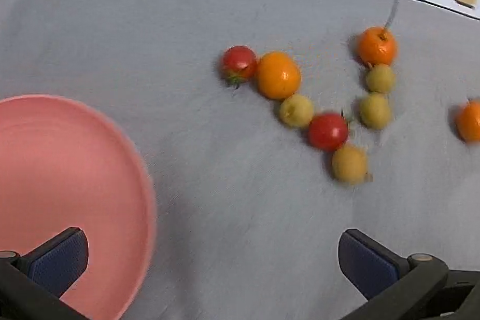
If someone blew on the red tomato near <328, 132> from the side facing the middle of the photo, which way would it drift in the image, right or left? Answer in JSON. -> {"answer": "right"}
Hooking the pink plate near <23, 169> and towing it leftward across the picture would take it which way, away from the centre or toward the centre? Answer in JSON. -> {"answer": "away from the centre"}
